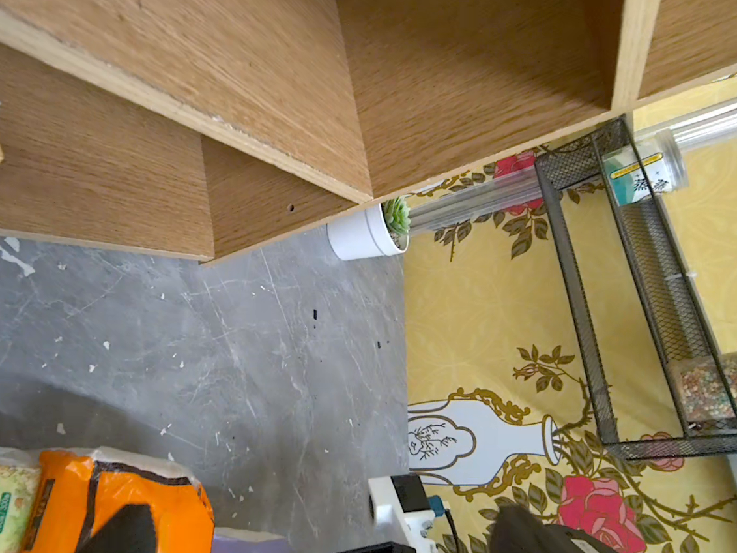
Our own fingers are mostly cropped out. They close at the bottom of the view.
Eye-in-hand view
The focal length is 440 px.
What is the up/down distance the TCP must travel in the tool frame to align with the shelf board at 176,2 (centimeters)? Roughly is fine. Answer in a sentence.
According to the wrist camera, the shelf board at 176,2 sits relative to the claw's center line at 10 cm up.
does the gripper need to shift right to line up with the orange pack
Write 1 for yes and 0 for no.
0
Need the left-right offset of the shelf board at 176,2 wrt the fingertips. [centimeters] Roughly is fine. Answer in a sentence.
Relative to the jaws, the side-to-side position of the shelf board at 176,2 is 5 cm to the left.
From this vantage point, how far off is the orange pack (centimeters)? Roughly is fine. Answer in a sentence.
In this image, the depth of the orange pack is roughly 20 cm.
